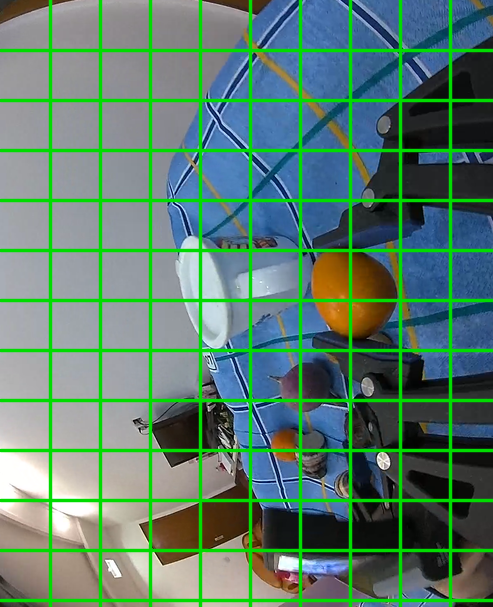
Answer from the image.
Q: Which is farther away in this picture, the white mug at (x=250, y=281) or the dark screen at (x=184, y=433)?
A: the dark screen
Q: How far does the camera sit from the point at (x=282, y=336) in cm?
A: about 29.5 centimeters
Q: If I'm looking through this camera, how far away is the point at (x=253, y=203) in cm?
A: about 24.5 centimeters
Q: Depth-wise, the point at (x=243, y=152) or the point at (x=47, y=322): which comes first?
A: the point at (x=243, y=152)
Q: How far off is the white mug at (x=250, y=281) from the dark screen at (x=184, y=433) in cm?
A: about 193.0 centimeters
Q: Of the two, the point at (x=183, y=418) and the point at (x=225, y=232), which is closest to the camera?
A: the point at (x=225, y=232)
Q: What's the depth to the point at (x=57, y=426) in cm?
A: about 121.8 centimeters
